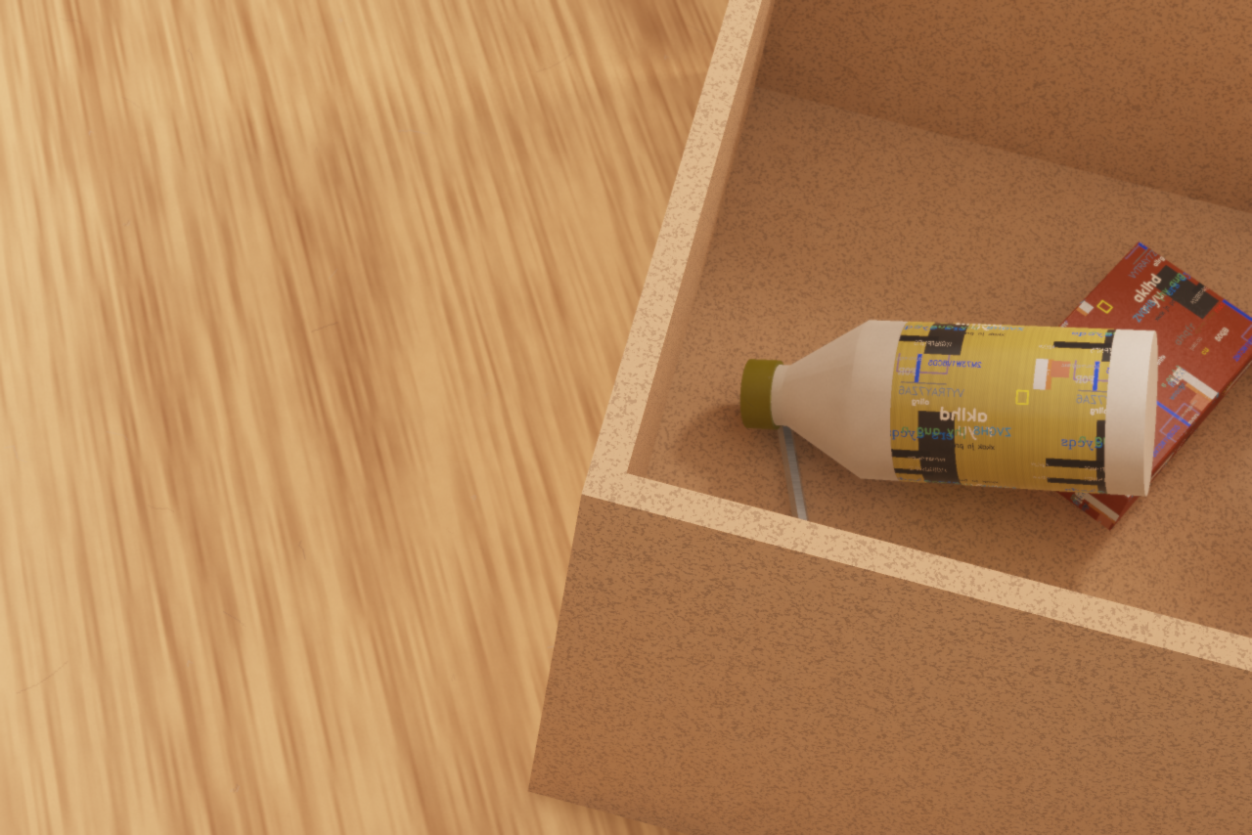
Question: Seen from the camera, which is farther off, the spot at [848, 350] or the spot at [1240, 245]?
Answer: The spot at [1240, 245]

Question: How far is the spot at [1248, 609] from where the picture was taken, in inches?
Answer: Around 34.3 inches

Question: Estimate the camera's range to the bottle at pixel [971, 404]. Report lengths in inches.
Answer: Around 32.3 inches

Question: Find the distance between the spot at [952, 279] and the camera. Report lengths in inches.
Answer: Around 37.6 inches

